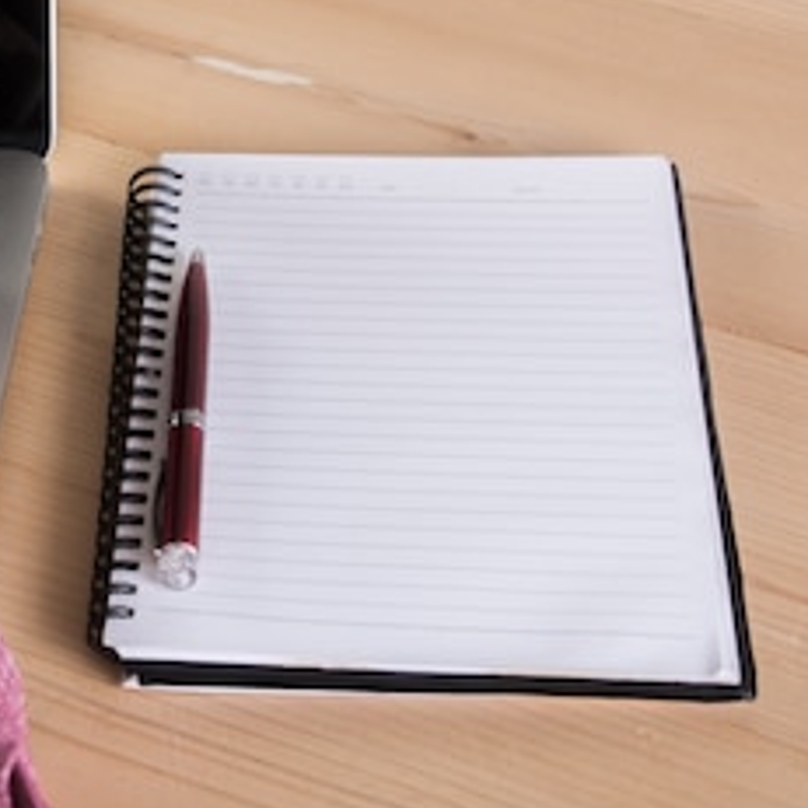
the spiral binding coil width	1.7cm
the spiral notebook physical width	18.3cm
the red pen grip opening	1.0cm
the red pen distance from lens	100.9cm
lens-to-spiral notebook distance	101.5cm
